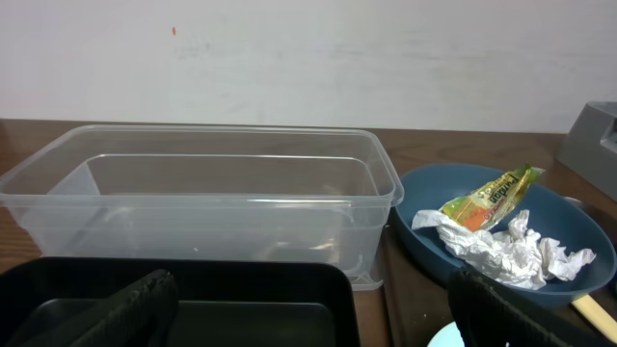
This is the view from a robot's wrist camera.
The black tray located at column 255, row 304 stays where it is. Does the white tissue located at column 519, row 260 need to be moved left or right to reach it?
left
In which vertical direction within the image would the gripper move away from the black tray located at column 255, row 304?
up
